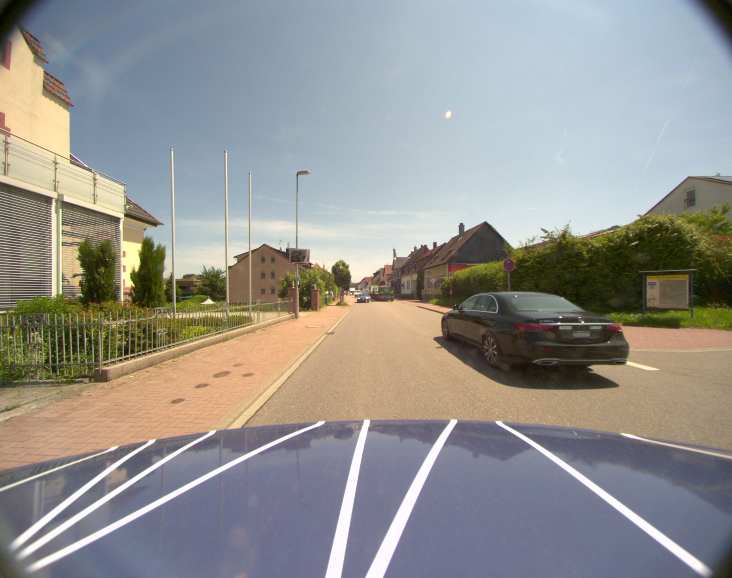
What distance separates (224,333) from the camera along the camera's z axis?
344 inches

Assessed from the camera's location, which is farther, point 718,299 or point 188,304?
point 188,304

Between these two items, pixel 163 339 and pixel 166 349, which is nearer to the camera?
pixel 163 339

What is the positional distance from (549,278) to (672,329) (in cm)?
421

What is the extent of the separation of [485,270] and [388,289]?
2192 cm

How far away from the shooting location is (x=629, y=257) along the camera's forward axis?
1030 centimetres

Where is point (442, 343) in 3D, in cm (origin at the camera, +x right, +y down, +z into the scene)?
(232, 161, 795)

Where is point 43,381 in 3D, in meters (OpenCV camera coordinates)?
(-5.59, 1.55, 4.43)

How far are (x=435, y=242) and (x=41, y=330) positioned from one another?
4668cm

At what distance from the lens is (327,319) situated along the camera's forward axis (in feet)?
50.1

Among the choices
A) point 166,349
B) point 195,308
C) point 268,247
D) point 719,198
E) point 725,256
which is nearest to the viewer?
point 166,349

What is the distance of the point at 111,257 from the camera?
6748mm

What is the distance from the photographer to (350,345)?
317 inches

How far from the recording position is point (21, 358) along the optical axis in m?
4.31

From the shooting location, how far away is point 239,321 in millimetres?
9308

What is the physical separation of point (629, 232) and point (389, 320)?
35.3 ft

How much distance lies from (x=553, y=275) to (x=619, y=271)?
2349mm

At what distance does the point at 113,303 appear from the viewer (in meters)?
6.75

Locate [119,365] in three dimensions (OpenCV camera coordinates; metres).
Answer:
(-5.27, 1.57, 5.47)

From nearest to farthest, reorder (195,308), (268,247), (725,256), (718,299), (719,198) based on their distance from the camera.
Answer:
(718,299), (725,256), (195,308), (719,198), (268,247)

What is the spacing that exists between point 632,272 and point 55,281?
20144 millimetres

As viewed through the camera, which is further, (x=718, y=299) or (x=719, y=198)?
(x=719, y=198)

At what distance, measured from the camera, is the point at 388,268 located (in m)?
74.2
